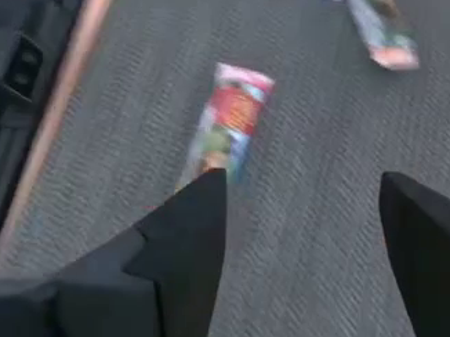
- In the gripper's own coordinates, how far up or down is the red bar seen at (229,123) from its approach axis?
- Down 2.3 inches.
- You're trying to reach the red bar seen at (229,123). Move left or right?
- Left.
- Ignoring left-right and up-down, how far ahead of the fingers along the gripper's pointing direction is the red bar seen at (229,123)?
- Roughly 8.0 inches.
